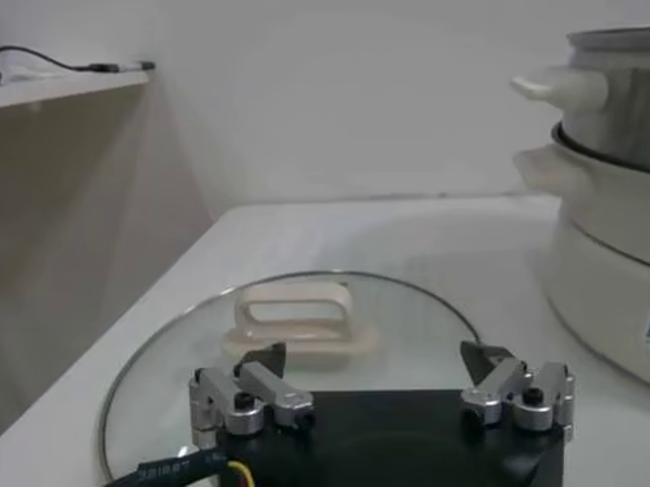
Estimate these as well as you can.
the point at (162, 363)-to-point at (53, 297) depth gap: 20.1 inches
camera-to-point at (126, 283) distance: 32.8 inches
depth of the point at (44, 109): 28.0 inches
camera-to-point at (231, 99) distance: 25.6 inches
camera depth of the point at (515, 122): 23.1 inches
